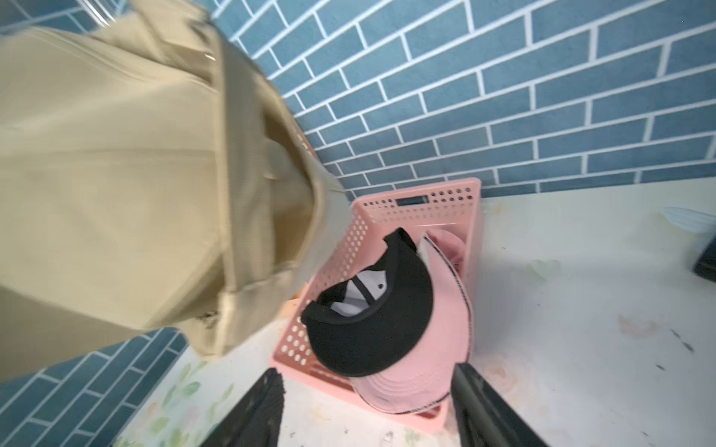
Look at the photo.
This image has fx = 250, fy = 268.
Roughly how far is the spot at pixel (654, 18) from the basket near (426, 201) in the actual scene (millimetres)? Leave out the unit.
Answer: 330
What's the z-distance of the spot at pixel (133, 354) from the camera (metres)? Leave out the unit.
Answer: 0.61
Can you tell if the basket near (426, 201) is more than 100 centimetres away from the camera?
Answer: nope
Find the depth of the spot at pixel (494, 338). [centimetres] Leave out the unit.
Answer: 33
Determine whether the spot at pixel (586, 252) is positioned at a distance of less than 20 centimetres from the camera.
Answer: nope
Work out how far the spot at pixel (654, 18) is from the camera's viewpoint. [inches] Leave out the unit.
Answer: 11
